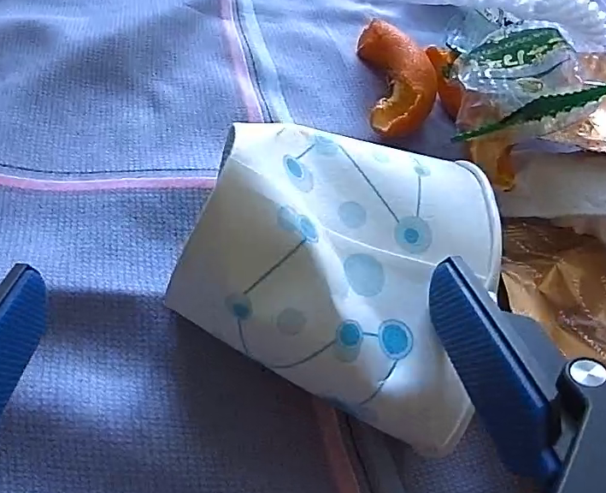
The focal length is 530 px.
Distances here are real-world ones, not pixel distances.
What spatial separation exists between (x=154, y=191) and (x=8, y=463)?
0.320 ft

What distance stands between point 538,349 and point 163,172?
0.130 m

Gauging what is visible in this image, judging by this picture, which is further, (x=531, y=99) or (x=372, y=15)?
(x=372, y=15)

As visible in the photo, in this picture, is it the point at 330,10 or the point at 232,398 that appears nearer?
the point at 232,398

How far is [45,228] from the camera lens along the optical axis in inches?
5.79

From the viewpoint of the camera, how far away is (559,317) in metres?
0.146

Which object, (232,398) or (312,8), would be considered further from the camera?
(312,8)

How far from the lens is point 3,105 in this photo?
0.166 metres

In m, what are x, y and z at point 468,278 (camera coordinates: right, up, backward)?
(0.035, -0.008, -0.109)

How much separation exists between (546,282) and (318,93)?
12.0 cm

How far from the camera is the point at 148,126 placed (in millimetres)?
183

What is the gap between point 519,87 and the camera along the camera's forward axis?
0.171 meters

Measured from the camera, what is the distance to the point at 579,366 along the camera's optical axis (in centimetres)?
8.1

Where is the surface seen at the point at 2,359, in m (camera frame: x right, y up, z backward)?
(-0.057, -0.025, -0.089)

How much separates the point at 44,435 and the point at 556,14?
23.0 centimetres

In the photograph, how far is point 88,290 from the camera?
0.138 m

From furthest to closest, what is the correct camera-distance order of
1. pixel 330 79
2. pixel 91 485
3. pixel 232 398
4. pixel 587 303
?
pixel 330 79, pixel 587 303, pixel 232 398, pixel 91 485

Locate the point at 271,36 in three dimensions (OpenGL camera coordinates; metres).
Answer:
(-0.014, 0.097, -0.231)

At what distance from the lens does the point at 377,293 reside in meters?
0.124

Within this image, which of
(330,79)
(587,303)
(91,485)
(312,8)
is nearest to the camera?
(91,485)

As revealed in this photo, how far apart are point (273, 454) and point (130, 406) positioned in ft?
0.125

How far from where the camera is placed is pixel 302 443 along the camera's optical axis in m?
0.133

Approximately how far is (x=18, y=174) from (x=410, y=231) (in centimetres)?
12.3
